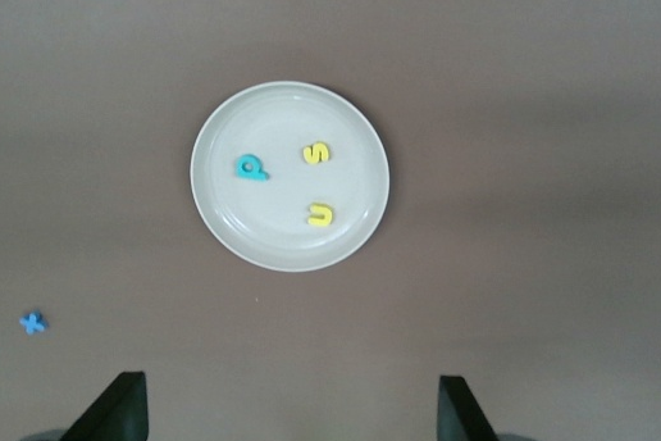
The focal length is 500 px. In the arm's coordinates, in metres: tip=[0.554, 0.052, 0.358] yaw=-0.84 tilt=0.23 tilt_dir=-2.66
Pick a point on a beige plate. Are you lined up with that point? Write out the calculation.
Beige plate: pixel (290, 240)
Spot straight below the gripper: (335, 146)
Error right in the image ≈ -0.051 m
Error up in the image ≈ -0.105 m
Image right, in the arm's axes = (cos(yaw), sin(yaw)) = (cos(-0.84), sin(-0.84)) = (0.667, -0.745)
Image up, in the arm's axes = (-sin(yaw), cos(yaw)) = (0.745, 0.667)
Move = error right × image right + error up × image up = -0.051 × (0.667, -0.745) + (-0.105) × (0.745, 0.667) = (-0.112, -0.032) m
Target = tip + move = (0.554, 0.052) + (-0.112, -0.032) = (0.442, 0.020) m
Distance to move = √((-0.112)² + (-0.032)²) = 0.116 m
Lined up (within 0.02 m)? 0.116 ≥ 0.02, so no
